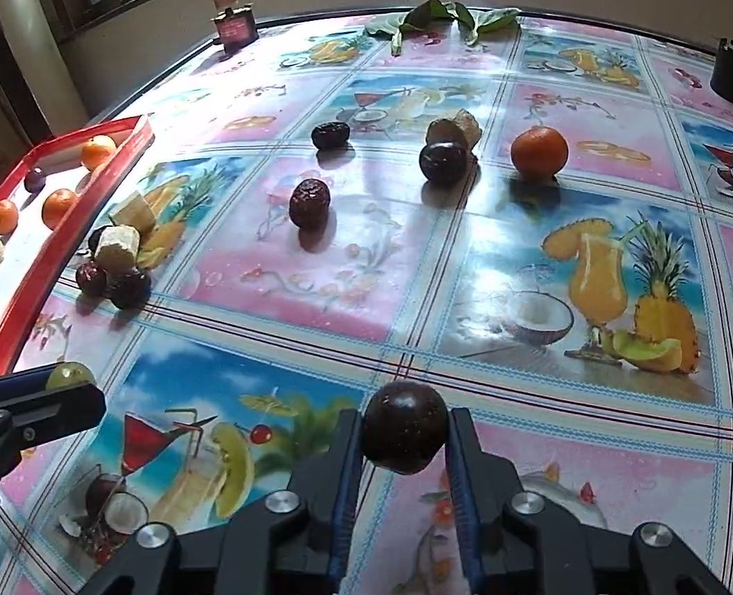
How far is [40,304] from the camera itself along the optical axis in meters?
0.245

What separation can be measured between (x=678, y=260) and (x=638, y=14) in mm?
1162

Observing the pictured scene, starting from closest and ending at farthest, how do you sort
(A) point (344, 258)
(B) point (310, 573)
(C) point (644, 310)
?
1. (B) point (310, 573)
2. (C) point (644, 310)
3. (A) point (344, 258)

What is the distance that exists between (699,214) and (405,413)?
224mm

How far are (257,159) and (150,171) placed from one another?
117 mm

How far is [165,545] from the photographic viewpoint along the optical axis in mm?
60

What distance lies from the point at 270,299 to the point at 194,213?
4.33 inches

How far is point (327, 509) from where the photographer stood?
7.5 cm

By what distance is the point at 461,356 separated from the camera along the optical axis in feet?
0.558

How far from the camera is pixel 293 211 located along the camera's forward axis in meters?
0.226

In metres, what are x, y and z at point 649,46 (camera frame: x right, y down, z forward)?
(0.329, -0.308, 0.363)

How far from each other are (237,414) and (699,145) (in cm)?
35.8

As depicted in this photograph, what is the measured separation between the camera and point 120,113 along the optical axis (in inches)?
18.97

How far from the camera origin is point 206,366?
0.623ft

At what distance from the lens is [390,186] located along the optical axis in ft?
0.810

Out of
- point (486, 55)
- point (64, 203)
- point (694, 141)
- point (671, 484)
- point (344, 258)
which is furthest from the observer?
point (486, 55)

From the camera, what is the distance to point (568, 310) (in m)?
0.175

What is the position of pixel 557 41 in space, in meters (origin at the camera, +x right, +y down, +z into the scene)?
(0.206, -0.291, 0.382)

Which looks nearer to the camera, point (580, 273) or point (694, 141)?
point (580, 273)

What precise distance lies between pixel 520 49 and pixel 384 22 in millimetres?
189

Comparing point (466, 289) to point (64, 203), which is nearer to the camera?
point (466, 289)

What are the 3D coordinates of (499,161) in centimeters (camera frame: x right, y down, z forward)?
(8.2, -8.6, 24.9)

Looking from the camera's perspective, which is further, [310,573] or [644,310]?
[644,310]
